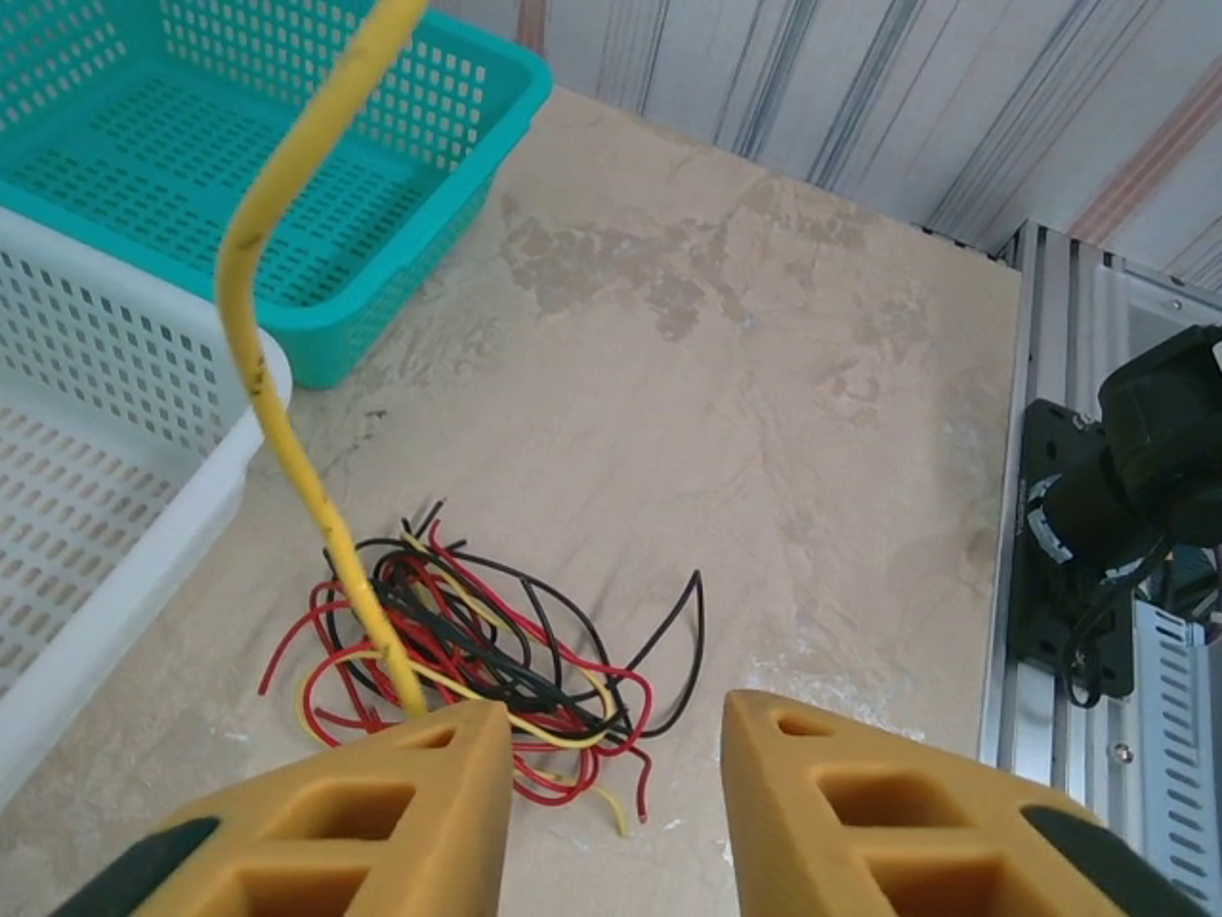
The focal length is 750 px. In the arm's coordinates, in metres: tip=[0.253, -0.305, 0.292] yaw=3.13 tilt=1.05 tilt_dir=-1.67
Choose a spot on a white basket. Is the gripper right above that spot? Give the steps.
White basket: pixel (128, 430)
Where the gripper would land: (505, 881)
Offset right in the picture ≈ -0.212 m
Offset up in the picture ≈ 0.198 m
Picture right, in the arm's axes = (cos(yaw), sin(yaw)) = (cos(3.13), sin(3.13)) = (-1.000, 0.012)
Picture up, in the arm's axes = (-sin(yaw), cos(yaw)) = (-0.012, -1.000)
Move = offset right · picture right + offset up · picture up = -0.212 · (-1.000, 0.012) + 0.198 · (-0.012, -1.000) = (0.210, -0.201) m
New position = tip + move = (0.253, -0.305) + (0.210, -0.201) = (0.463, -0.506) m
Distance to move = √(0.210² + (-0.201)²) = 0.291 m
Lined up (within 0.02 m)? 0.291 ≥ 0.02, so no
